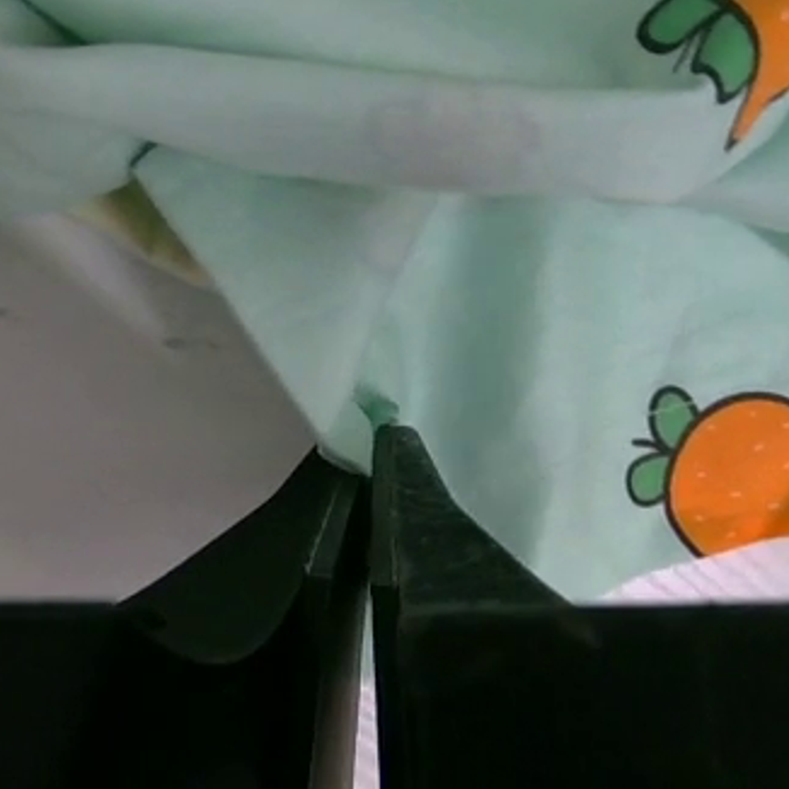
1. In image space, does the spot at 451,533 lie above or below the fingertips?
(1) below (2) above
(1)
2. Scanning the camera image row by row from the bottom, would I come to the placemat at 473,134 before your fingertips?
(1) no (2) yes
(1)
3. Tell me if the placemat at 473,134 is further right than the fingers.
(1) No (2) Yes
(2)
